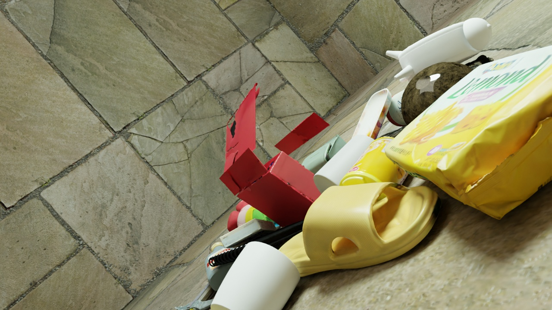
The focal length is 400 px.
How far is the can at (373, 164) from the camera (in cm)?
52.6
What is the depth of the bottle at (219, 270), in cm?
83.7
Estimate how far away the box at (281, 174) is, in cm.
79.1
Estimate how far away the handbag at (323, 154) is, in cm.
101.8
